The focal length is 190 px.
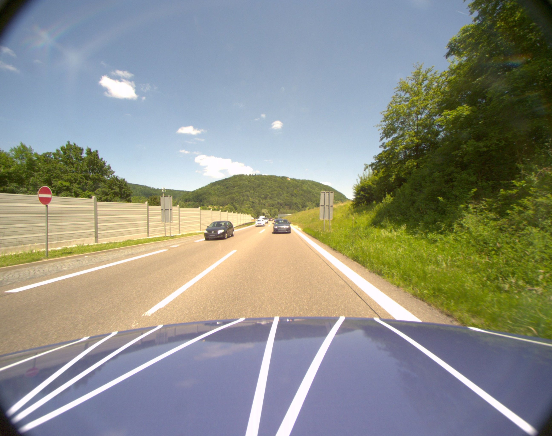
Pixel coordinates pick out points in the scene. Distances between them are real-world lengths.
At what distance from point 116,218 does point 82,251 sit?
4.29 m

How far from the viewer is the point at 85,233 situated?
11.9 m

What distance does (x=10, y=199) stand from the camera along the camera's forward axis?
8.93 m

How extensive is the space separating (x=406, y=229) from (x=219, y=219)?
2707 centimetres

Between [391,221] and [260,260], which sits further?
[391,221]

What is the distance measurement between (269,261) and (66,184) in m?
40.8

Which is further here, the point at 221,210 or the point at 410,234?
the point at 221,210

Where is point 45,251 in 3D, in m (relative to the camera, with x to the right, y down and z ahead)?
(-12.00, 1.64, 10.02)

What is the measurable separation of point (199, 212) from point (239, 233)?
5.95m

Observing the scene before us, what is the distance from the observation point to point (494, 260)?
5.18 m

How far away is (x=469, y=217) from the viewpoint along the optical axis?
23.9 ft

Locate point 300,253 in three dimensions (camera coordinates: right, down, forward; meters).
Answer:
(1.06, 1.52, 8.84)

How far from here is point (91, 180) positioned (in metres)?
33.8

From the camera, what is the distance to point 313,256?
26.8 feet

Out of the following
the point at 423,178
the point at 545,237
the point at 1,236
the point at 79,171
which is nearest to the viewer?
the point at 545,237

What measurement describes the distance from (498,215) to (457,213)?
145cm

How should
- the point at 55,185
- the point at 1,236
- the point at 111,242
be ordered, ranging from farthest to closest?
the point at 55,185, the point at 111,242, the point at 1,236

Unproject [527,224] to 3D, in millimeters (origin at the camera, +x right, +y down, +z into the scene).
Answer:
(6749, 105, 5218)

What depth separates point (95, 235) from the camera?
40.7 ft

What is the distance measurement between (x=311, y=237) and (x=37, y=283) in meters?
13.7

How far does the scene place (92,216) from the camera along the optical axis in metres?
12.2

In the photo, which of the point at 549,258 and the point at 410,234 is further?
the point at 410,234

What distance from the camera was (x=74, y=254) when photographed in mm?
9344
